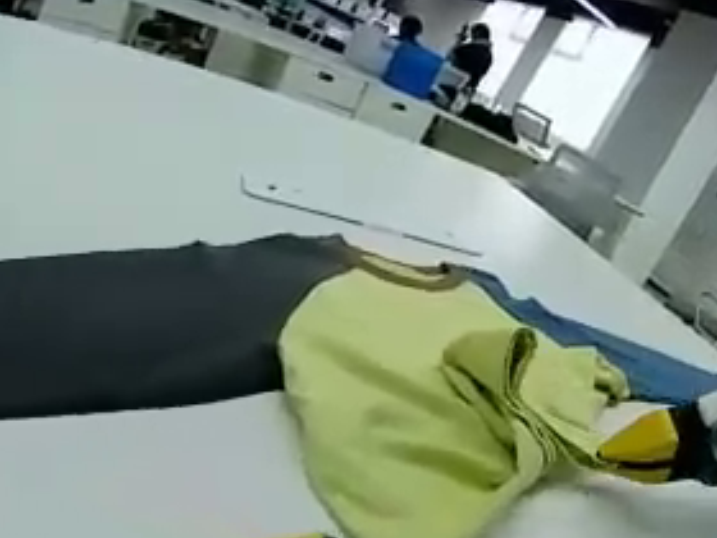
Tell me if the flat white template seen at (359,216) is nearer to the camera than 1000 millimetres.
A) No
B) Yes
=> B) Yes
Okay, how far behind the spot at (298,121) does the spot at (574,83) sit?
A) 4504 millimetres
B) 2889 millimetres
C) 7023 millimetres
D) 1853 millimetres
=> A) 4504 millimetres
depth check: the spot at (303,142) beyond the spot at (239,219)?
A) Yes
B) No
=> A) Yes
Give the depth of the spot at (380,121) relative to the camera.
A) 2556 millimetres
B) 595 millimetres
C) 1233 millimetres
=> A) 2556 millimetres
